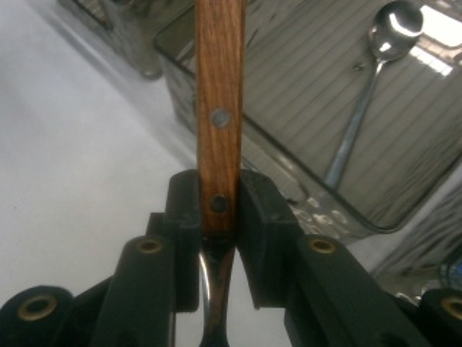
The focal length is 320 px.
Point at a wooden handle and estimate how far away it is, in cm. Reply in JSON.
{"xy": [217, 39], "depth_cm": 8.0}
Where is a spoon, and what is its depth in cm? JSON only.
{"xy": [396, 32], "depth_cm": 22.8}
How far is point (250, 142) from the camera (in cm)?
16.4
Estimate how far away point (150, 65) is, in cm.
24.5
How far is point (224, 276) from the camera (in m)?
0.089
